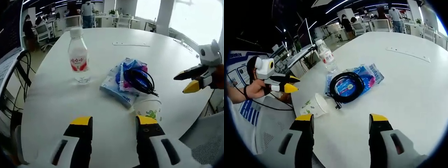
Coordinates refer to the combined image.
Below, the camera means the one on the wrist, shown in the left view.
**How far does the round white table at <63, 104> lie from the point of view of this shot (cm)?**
21.5 cm.

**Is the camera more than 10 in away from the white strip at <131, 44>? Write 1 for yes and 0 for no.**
1

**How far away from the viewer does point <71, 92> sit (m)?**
0.248 m.

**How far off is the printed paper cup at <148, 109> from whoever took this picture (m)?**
0.164 m.

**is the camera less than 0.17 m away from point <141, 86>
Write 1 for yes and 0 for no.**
0

